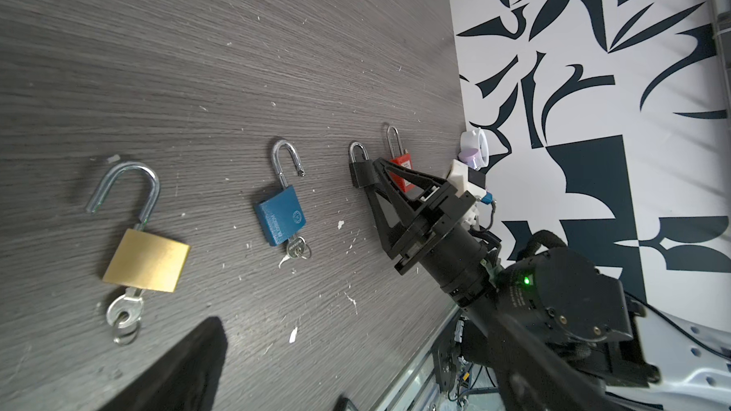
Query: Splitting the picture with one vertical line so the brass padlock at [149, 258] and the blue padlock at [280, 214] land on different sides, which side gets the blue padlock at [280, 214]: right or left?
A) right B) left
Result: A) right
Query: Which side of the gripper, from the camera's view, would an incorrect description put the brass padlock at [149, 258] on, left or right?
A) right B) left
Result: A) right
